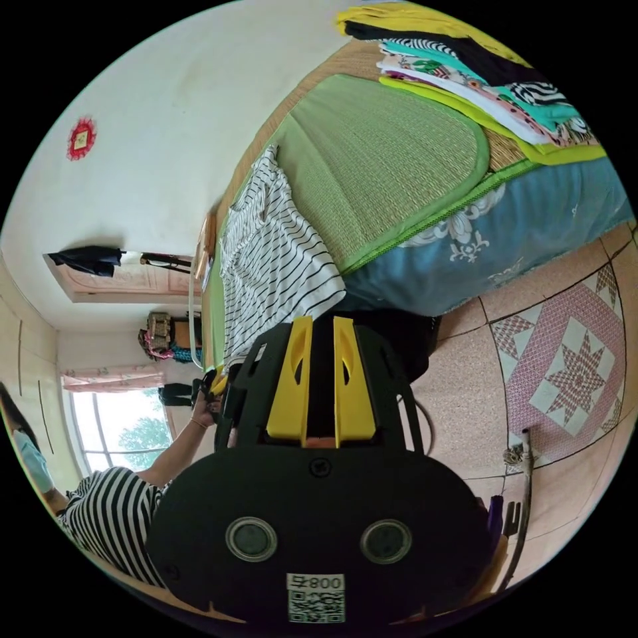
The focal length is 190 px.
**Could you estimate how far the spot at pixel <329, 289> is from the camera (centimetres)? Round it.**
I'd say 28 cm.

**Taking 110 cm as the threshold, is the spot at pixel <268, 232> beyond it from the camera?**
nope

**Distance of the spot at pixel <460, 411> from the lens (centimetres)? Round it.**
The depth is 61 cm.

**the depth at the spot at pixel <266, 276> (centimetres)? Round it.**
It's roughly 47 cm from the lens.

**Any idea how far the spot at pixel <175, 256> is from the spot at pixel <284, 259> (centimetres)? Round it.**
roughly 185 cm

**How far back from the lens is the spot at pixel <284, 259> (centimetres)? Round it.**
Around 39 cm.

